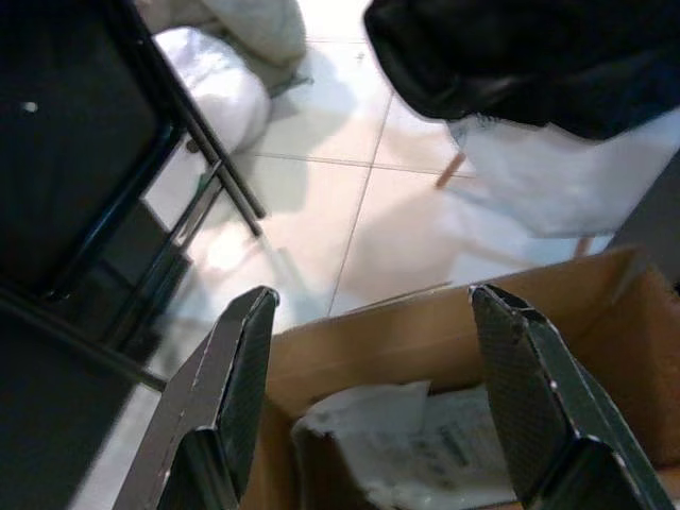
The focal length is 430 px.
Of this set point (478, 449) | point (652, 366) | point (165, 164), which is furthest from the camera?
point (165, 164)

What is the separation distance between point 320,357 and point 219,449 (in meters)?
0.401

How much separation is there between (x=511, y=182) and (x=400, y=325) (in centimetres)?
39.7

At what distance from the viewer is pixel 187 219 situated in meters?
0.789

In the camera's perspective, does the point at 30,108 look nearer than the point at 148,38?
Yes

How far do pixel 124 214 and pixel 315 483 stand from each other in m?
0.499

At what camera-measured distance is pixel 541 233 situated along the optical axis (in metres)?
0.776

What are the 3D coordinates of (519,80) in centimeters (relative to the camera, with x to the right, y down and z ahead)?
(20.3, -20.5, 51.6)

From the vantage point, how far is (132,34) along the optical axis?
2.089ft

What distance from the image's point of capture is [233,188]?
897 millimetres

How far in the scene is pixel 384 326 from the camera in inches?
17.38

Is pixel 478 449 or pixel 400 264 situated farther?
pixel 400 264

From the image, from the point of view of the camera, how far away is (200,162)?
3.298 feet

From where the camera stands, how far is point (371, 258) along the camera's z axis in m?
0.958

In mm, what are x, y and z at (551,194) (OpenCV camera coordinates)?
(320, -92, 684)

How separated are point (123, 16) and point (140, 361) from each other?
596 millimetres

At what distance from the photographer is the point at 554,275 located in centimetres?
43.5

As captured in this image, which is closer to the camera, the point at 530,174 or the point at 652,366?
the point at 652,366

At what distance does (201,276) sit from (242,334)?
94.9 centimetres

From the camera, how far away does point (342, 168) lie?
1.122 meters

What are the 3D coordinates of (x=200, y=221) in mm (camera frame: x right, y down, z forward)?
(-286, -63, 849)

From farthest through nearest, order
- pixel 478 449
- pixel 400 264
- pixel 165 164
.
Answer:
1. pixel 400 264
2. pixel 165 164
3. pixel 478 449

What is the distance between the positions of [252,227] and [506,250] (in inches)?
22.07
